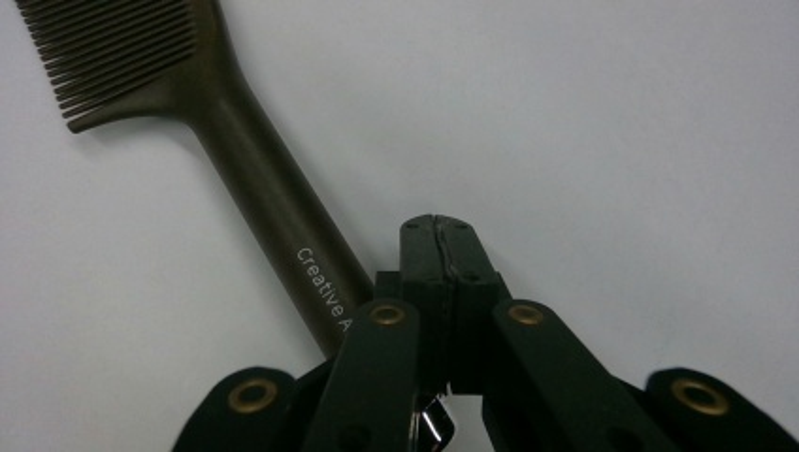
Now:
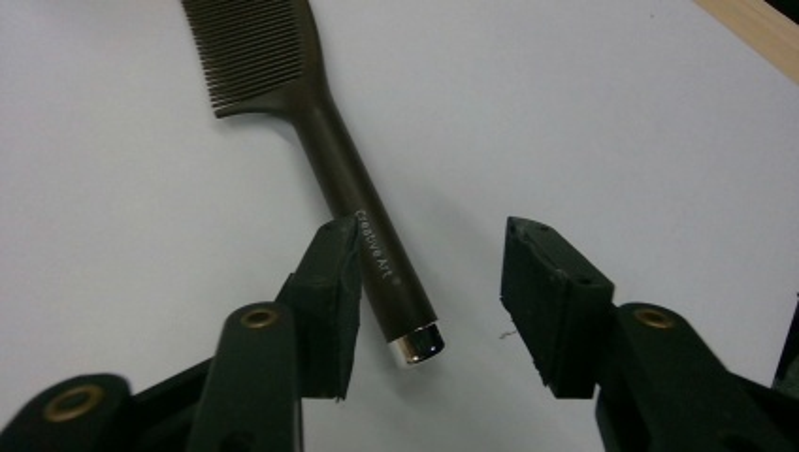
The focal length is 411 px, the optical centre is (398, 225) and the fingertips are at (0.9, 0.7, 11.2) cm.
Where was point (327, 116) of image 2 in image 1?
[239, 110]
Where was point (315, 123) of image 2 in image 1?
[223, 122]
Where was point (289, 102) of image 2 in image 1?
[180, 96]
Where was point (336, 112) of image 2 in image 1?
[253, 101]
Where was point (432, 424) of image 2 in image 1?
out of view
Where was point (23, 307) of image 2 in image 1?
out of view
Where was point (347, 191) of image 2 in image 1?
[284, 218]
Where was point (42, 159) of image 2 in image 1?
out of view
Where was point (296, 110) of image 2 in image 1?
[192, 106]
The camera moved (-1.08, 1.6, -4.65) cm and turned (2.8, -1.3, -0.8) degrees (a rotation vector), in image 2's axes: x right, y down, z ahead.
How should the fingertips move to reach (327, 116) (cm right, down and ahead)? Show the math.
Same point in image 1: (239, 110)
Lens distortion: small
Without the rotation = (239, 110) rotated by (-2.8, 1.3, 0.8) degrees = (253, 130)
Parallax in x = 253 - 327 = -74 px
Pixels from centre = 253 - 398 = -145 px
Depth = (focal length * move right - pixels from centre * move ahead) / parallax = (411 * (-1.08) - (-145) * (-4.65)) / (-74) = (-443.88 - 674.25) / (-74) = -1118.13 / (-74) = 15.1 cm
Right of the camera = (x - centre x) * depth / focal length = (327 - 398) * 15.1 / 411 = -2.6 cm
Down from the camera = (y - centre y) * depth / focal length = (116 - 225) * 15.1 / 411 = -4.0 cm
Offset = (right, down, depth) - fingertips = (-2.6, -4.0, 15.1) - (0.9, 0.7, 11.2) = (-3.5, -4.7, 3.9) cm
Would the fingertips close on that exact spot? no
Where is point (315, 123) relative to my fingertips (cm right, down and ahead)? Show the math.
Same point in image 1: (223, 122)
Lens distortion: small
Without the rotation = (223, 122) rotated by (-2.8, 1.3, 0.8) degrees = (237, 142)
Parallax in x = 237 - 315 = -78 px
Pixels from centre = 237 - 398 = -161 px
Depth = (focal length * move right - pixels from centre * move ahead) / parallax = (411 * (-1.08) - (-161) * (-4.65)) / (-78) = (-443.88 - 748.65) / (-78) = -1192.53 / (-78) = 15.3 cm
Right of the camera = (x - centre x) * depth / focal length = (315 - 398) * 15.3 / 411 = -3.1 cm
Down from the camera = (y - centre y) * depth / focal length = (123 - 225) * 15.3 / 411 = -3.8 cm
Offset = (right, down, depth) - fingertips = (-3.1, -3.8, 15.3) - (0.9, 0.7, 11.2) = (-4.0, -4.5, 4.1) cm
Would the fingertips close on that exact spot? no
